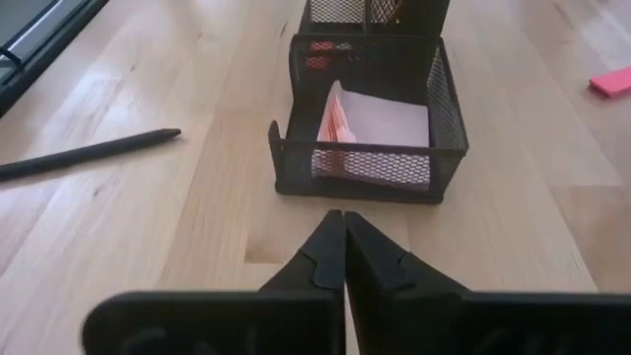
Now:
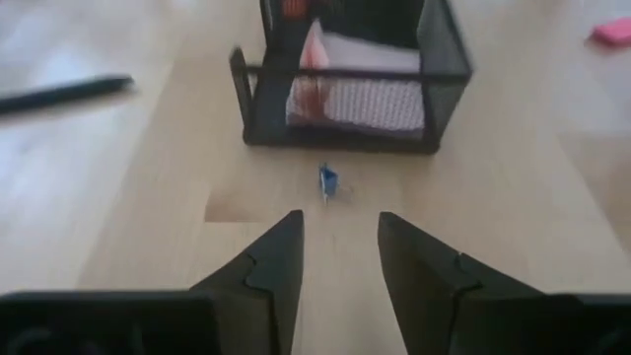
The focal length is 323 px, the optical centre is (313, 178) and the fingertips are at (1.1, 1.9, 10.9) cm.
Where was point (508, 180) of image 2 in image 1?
[503, 229]
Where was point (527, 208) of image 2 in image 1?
[518, 255]
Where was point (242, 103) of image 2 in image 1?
[275, 162]
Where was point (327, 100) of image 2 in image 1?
[347, 159]
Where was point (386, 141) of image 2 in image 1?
[398, 192]
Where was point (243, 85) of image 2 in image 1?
[277, 151]
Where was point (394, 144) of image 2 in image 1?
[404, 195]
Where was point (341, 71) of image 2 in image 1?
[357, 144]
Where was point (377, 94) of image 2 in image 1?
[389, 158]
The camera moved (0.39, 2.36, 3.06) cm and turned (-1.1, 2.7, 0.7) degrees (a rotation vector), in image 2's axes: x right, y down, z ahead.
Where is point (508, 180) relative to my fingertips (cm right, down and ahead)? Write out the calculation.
Match in image 1: (503, 229)
Lens distortion: small
With the camera's turn undone = (503, 229) rotated by (1.1, -2.7, -0.7) degrees = (483, 219)
Disparity in y = 219 - 180 = 39 px
Pixels from centre = 219 - 178 = 41 px
Depth = (focal length · move down - pixels from centre · move ahead) / disparity = (323 · 2.36 - 41 · 3.06) / 39 = (762.28 - 125.46) / 39 = 636.82 / 39 = 16.3 cm
Right of the camera = (x - centre x) · depth / focal length = (508 - 313) · 16.3 / 323 = 9.8 cm
Down from the camera = (y - centre y) · depth / focal length = (180 - 178) · 16.3 / 323 = 0.1 cm
From the fingertips = (right, down, depth) - fingertips = (9.8, 0.1, 16.3) - (1.1, 1.9, 10.9) = (8.7, -1.8, 5.4) cm
Is that point where the fingertips would close? no
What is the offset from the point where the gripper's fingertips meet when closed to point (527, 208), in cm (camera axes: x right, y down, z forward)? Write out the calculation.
Match in image 1: (518, 255)
Lens distortion: small
With the camera's turn undone = (518, 255) rotated by (1.1, -2.7, -0.7) degrees = (497, 244)
Disparity in y = 244 - 208 = 36 px
Pixels from centre = 244 - 178 = 66 px
Depth = (focal length · move down - pixels from centre · move ahead) / disparity = (323 · 2.36 - 66 · 3.06) / 36 = (762.28 - 201.96) / 36 = 560.32 / 36 = 15.6 cm
Right of the camera = (x - centre x) · depth / focal length = (527 - 313) · 15.6 / 323 = 10.3 cm
Down from the camera = (y - centre y) · depth / focal length = (208 - 178) · 15.6 / 323 = 1.4 cm
From the fingertips = (right, down, depth) - fingertips = (10.3, 1.4, 15.6) - (1.1, 1.9, 10.9) = (9.2, -0.5, 4.7) cm
Is that point where the fingertips would close? no
